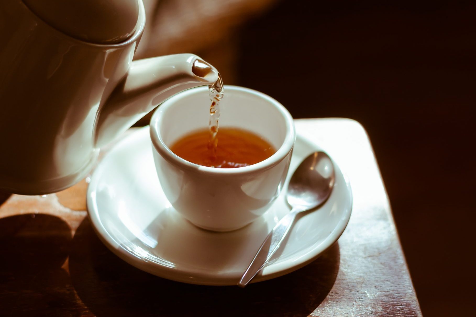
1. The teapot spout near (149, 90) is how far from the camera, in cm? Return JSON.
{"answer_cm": 31.8}
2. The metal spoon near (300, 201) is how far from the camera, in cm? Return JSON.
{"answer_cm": 36.4}
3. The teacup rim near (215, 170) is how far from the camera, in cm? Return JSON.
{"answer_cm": 30.8}
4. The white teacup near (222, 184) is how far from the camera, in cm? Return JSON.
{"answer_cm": 30.9}
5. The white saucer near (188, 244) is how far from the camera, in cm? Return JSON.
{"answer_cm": 33.2}
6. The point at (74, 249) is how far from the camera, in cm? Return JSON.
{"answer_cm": 33.6}
